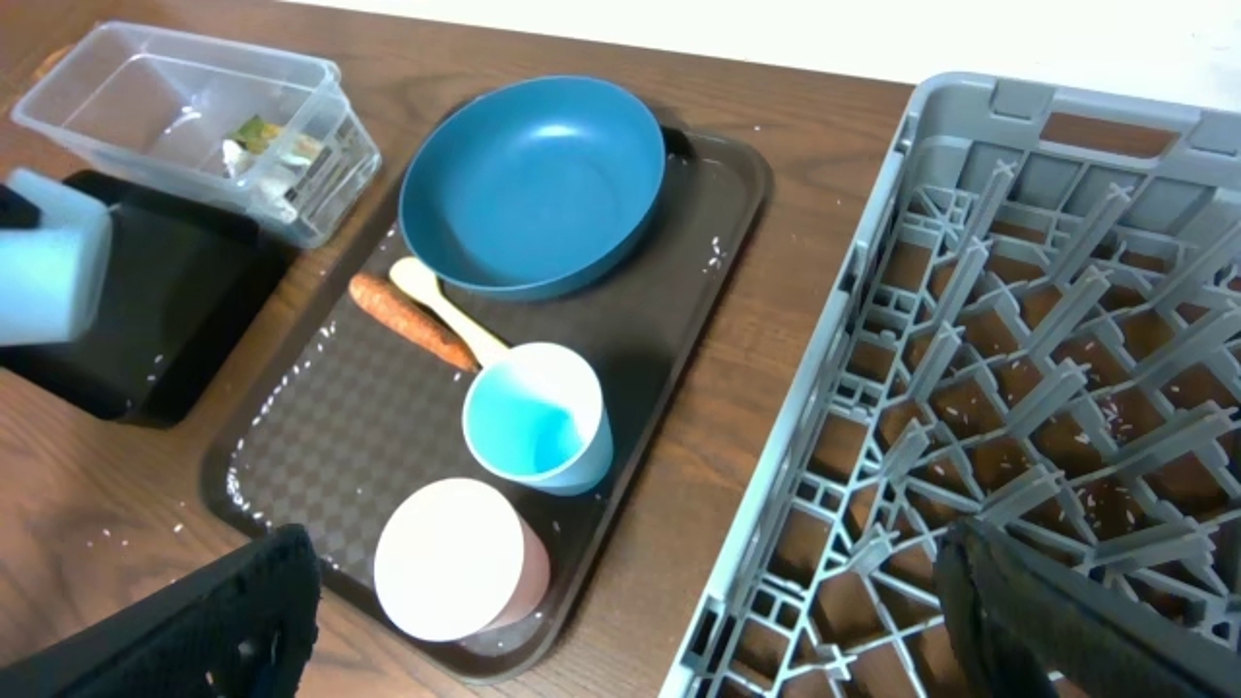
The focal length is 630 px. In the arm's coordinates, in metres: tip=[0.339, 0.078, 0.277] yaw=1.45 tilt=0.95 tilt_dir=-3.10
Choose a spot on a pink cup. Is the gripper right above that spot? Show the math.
Pink cup: pixel (462, 565)
Where the gripper would land: (717, 652)
Offset right in the image ≈ -0.119 m
Offset up in the image ≈ 0.038 m
Image right, in the arm's axes = (cos(yaw), sin(yaw)) = (cos(1.45), sin(1.45)) = (0.121, 0.993)
Image up, in the arm's axes = (-sin(yaw), cos(yaw)) = (-0.993, 0.121)
Move = offset right * image right + offset up * image up = -0.119 * (0.121, 0.993) + 0.038 * (-0.993, 0.121) = (-0.052, -0.114) m
Target = tip + move = (0.339, 0.078) + (-0.052, -0.114) = (0.287, -0.036) m
Distance to move = sqrt((-0.052)^2 + (-0.114)^2) = 0.125 m
Lined up (within 0.02 m)? 0.125 >= 0.02, so no
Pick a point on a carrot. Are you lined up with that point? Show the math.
Carrot: pixel (381, 299)
Where the gripper would land: (717, 652)
Offset right in the image ≈ -0.232 m
Offset up in the image ≈ 0.237 m
Image right, in the arm's axes = (cos(yaw), sin(yaw)) = (cos(1.45), sin(1.45)) = (0.121, 0.993)
Image up, in the arm's axes = (-sin(yaw), cos(yaw)) = (-0.993, 0.121)
Move = offset right * image right + offset up * image up = -0.232 * (0.121, 0.993) + 0.237 * (-0.993, 0.121) = (-0.263, -0.202) m
Target = tip + move = (0.339, 0.078) + (-0.263, -0.202) = (0.076, -0.124) m
Distance to move = sqrt((-0.263)^2 + (-0.202)^2) = 0.332 m
Lined up (within 0.02 m)? 0.332 >= 0.02, so no
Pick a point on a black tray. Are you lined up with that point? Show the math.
Black tray: pixel (342, 437)
Where the gripper would land: (717, 652)
Offset right in the image ≈ -0.261 m
Offset up in the image ≈ 0.142 m
Image right, in the arm's axes = (cos(yaw), sin(yaw)) = (cos(1.45), sin(1.45)) = (0.121, 0.993)
Image up, in the arm's axes = (-sin(yaw), cos(yaw)) = (-0.993, 0.121)
Move = offset right * image right + offset up * image up = -0.261 * (0.121, 0.993) + 0.142 * (-0.993, 0.121) = (-0.173, -0.242) m
Target = tip + move = (0.339, 0.078) + (-0.173, -0.242) = (0.166, -0.164) m
Distance to move = sqrt((-0.173)^2 + (-0.242)^2) = 0.297 m
Lined up (within 0.02 m)? 0.297 >= 0.02, so no
